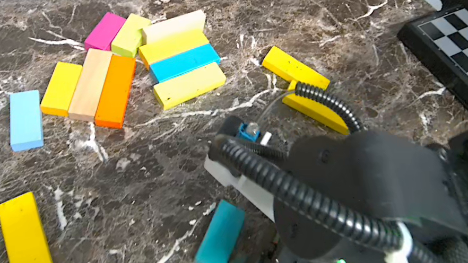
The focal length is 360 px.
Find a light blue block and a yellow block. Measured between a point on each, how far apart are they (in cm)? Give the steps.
Light blue block: pixel (23, 102), depth ≈ 38.6 cm
Yellow block: pixel (31, 261), depth ≈ 30.1 cm
Difference in the image plane ≈ 13.3 cm
Depth difference = 38.6 − 30.1 = 8.5 cm
Straight-line distance = √(difference in the image plane² + depth difference²) = √(13.3² + 8.5²) = 15.8 cm
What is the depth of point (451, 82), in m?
0.531
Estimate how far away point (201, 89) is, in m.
0.442
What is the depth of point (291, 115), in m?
0.459
